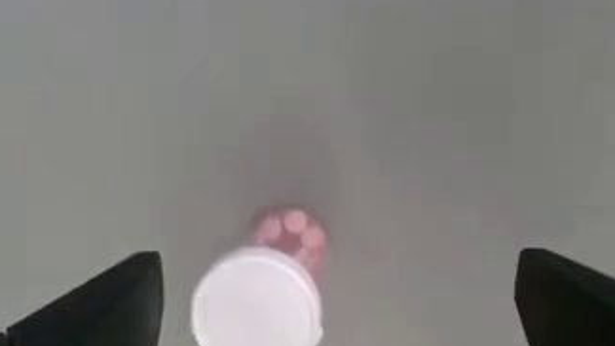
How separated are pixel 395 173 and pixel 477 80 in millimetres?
34

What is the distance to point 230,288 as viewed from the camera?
4.80 inches

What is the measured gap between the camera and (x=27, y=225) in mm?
192

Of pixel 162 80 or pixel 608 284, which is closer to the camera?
pixel 608 284

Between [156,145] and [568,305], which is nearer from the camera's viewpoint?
[568,305]

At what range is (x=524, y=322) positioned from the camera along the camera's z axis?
111mm

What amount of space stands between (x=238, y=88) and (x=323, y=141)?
0.097 ft

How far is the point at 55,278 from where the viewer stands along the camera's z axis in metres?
0.193

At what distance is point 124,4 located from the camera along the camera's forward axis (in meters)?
0.182

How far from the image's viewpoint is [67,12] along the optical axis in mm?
184

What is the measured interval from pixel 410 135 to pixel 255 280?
0.075 m

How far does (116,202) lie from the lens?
189 millimetres

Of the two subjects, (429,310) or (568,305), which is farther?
(429,310)

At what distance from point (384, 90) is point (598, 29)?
60mm

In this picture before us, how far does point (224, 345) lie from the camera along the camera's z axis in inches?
4.83

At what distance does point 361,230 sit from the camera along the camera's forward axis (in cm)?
18.1

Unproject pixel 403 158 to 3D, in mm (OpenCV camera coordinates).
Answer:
(27, -4, 178)

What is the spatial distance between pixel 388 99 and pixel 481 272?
0.056 meters

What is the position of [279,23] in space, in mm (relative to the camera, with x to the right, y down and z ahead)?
(-8, -43, 178)

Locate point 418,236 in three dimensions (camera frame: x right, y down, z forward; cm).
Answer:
(3.2, 1.8, 17.9)

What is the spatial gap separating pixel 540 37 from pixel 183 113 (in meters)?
0.104
